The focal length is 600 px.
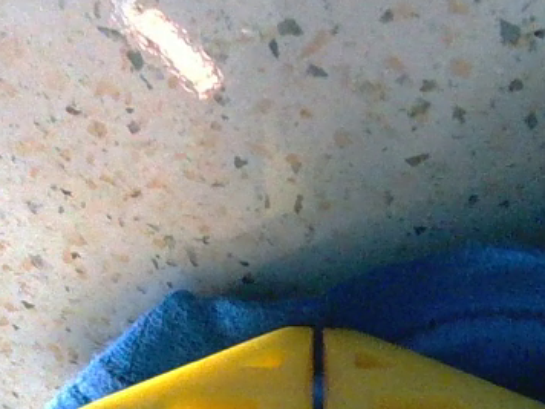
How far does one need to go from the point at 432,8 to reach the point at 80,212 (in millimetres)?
69

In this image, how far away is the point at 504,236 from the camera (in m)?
0.09

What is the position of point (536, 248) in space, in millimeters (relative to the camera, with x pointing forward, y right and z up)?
(89, 40, -7)

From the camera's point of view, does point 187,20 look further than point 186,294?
No

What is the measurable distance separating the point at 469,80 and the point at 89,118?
5.9 cm

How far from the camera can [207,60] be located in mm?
86

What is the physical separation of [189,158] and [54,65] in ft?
0.08

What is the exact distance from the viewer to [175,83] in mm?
89

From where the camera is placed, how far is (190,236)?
104 mm

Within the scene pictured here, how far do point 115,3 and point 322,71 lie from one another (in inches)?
1.24

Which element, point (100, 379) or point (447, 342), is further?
point (100, 379)

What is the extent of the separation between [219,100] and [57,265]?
0.05m

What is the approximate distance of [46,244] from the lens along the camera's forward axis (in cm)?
11.3

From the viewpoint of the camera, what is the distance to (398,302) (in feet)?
0.30

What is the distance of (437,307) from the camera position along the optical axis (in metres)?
0.09

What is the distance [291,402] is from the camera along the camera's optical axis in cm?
7.1

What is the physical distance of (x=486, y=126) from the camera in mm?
81

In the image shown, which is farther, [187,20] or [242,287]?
[242,287]

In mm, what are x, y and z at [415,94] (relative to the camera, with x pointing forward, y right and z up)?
(81, 20, 15)

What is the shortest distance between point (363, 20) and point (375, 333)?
48 millimetres

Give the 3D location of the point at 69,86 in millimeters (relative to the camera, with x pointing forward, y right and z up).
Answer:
(94, -32, 19)
